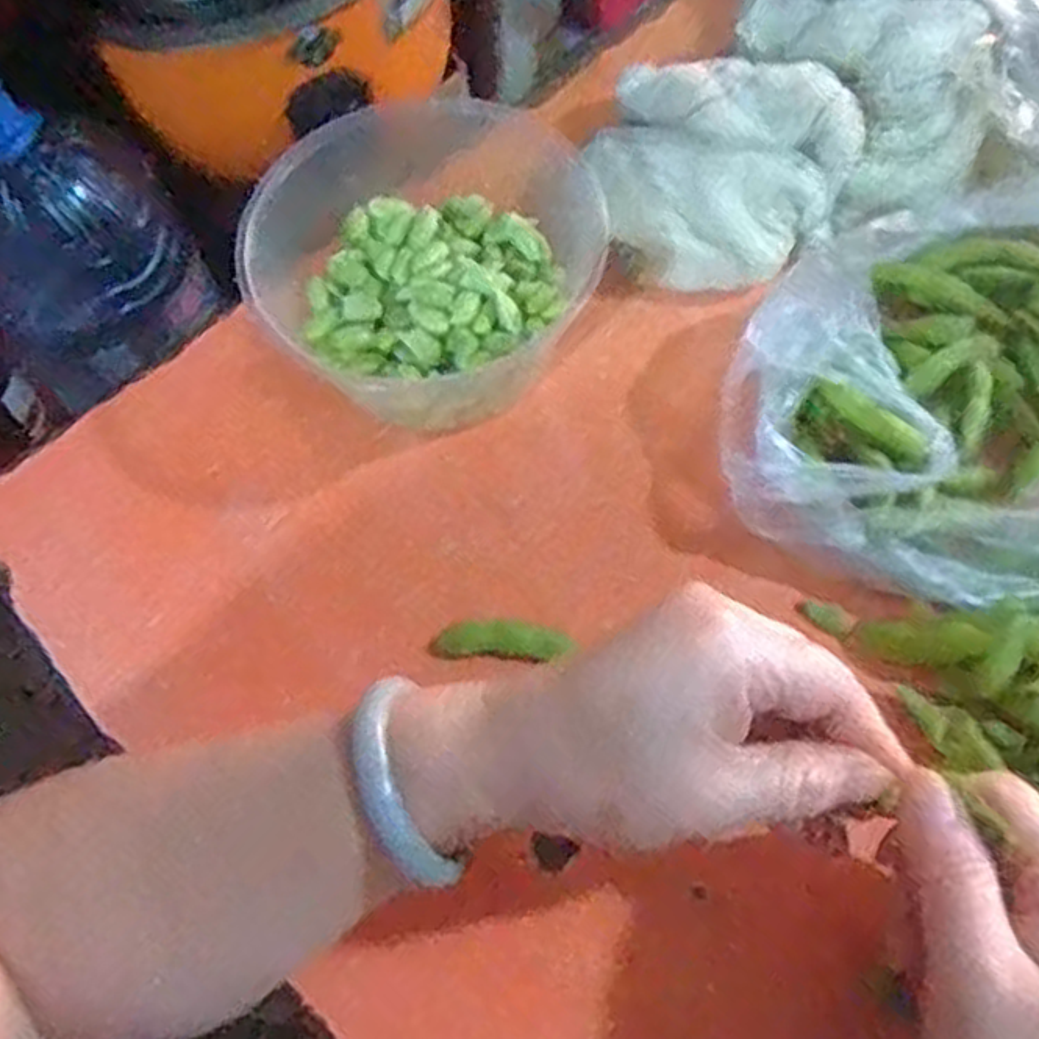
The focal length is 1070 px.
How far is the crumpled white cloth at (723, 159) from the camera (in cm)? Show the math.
Endpoints: (583, 152), (862, 152)
Physical size ~ 12.5 cm
Size in pixels = 862 - 583 = 279 px
Distance from the camera = focal length * physical size / size in pixels = 1070 * 12.5 / 279 = 47.9 cm
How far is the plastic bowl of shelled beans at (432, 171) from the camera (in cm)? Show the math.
Endpoints: (235, 263), (605, 263)
Physical size ~ 16.7 cm
Size in pixels = 605 - 235 = 370 px
Distance from the camera = focal length * physical size / size in pixels = 1070 * 16.7 / 370 = 48.3 cm
